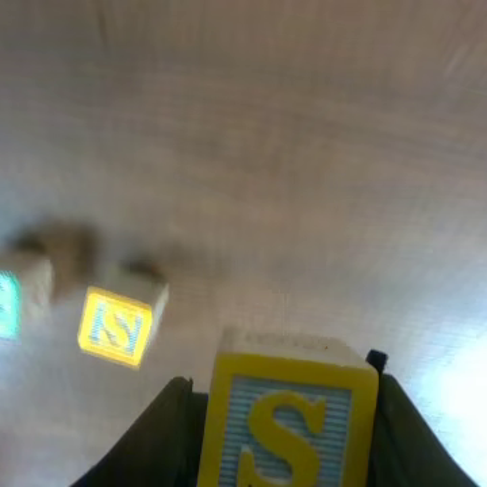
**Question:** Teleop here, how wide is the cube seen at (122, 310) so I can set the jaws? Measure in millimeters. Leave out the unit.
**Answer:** 34

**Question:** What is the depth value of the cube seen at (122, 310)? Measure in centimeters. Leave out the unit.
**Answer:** 19.6

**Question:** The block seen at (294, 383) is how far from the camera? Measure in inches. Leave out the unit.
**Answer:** 3.0

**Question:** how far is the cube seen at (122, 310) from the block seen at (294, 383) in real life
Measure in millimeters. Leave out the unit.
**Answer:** 137

